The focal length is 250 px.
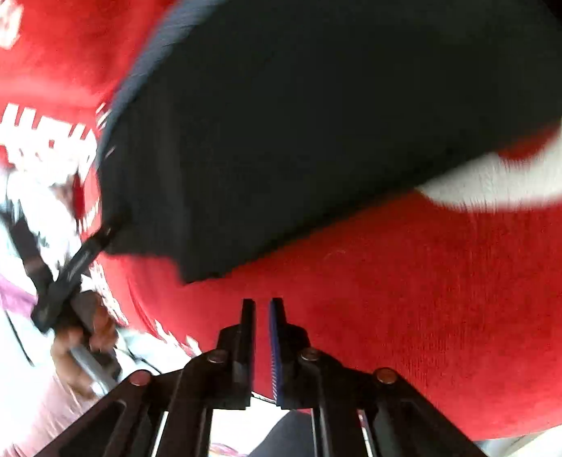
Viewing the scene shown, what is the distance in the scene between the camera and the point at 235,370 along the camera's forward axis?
7.5cm

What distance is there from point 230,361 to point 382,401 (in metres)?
0.05

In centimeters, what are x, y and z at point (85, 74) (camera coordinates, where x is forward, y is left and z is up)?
(23.4, 28.5, 24.3)

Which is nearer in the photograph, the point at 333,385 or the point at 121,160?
the point at 333,385

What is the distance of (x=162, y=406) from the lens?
2.34 inches

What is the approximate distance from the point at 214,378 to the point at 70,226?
1.874ft

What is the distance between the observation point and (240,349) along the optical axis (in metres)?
0.08

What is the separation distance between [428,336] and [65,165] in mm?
662

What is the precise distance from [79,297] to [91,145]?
1.053 ft

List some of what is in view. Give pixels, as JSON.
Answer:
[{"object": "pants", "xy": [325, 121]}, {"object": "red blanket", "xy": [407, 312]}]

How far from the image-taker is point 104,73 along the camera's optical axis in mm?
249

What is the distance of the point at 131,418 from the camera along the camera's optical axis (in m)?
0.04

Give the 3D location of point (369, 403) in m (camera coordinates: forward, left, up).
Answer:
(0.063, -0.031, -0.056)

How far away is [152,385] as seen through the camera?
0.06 metres

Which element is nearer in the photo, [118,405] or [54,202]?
[118,405]

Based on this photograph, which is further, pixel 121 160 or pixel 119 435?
pixel 121 160

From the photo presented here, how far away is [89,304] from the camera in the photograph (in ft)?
0.61

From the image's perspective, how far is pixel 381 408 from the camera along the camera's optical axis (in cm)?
5.5
